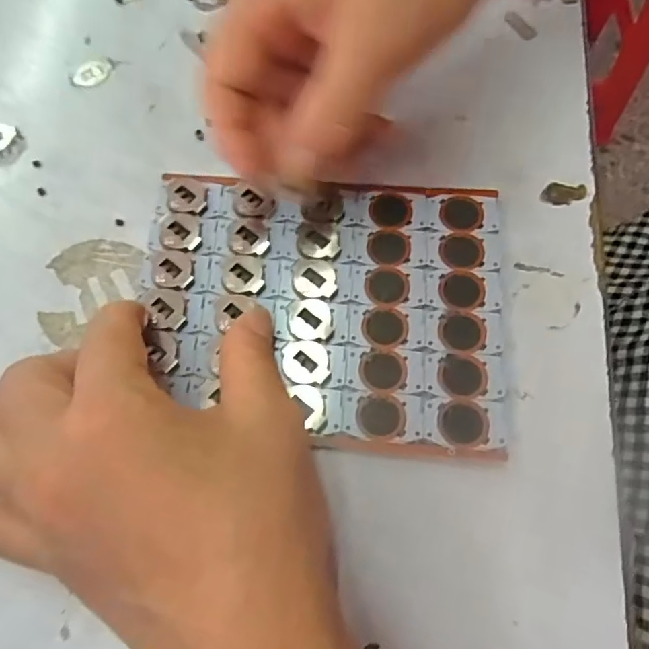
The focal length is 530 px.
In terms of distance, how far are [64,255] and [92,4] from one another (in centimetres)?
15.0

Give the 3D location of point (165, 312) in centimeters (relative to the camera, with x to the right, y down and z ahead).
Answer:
(-6.5, -0.5, 21.5)

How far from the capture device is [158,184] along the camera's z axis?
0.788 feet

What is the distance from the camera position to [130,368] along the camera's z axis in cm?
15.4

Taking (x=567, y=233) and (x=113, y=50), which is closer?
(x=567, y=233)

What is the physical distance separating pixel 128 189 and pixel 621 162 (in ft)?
3.99

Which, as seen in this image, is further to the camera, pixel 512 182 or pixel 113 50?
pixel 113 50

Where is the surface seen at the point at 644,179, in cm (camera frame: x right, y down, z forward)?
(65.6, -29.6, 113.1)

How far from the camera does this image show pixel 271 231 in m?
0.23

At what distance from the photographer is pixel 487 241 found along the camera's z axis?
0.750 ft

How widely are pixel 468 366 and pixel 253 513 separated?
11.0 cm

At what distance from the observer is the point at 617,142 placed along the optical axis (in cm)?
116.8

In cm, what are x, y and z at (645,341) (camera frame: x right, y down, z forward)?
(14.1, 0.8, 24.0)

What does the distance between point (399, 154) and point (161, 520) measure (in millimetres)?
186

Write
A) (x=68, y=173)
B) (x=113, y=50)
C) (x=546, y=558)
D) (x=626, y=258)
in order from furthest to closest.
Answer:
(x=626, y=258), (x=113, y=50), (x=68, y=173), (x=546, y=558)

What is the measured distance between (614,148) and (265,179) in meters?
1.20

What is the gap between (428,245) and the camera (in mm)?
229

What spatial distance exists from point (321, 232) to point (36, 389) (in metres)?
0.13

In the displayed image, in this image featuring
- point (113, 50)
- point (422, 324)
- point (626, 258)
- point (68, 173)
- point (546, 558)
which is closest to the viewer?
point (546, 558)

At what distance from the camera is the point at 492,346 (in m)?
0.21

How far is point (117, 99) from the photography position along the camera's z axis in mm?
262

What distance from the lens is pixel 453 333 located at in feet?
0.70

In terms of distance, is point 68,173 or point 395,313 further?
point 68,173
